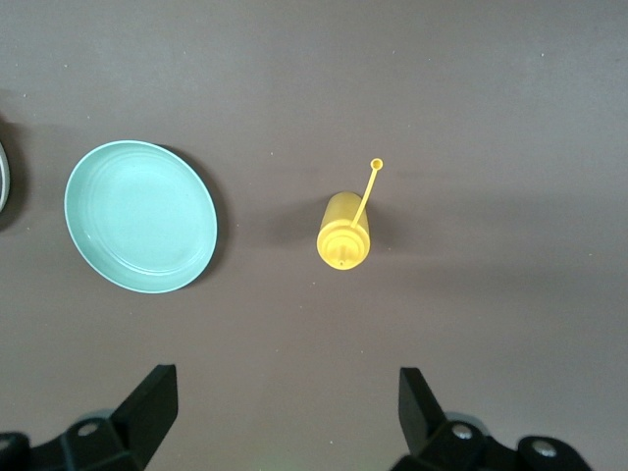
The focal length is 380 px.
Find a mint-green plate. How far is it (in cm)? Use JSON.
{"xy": [140, 213], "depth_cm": 49.4}
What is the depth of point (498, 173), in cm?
44.6
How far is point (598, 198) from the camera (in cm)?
44.5
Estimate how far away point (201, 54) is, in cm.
43.4
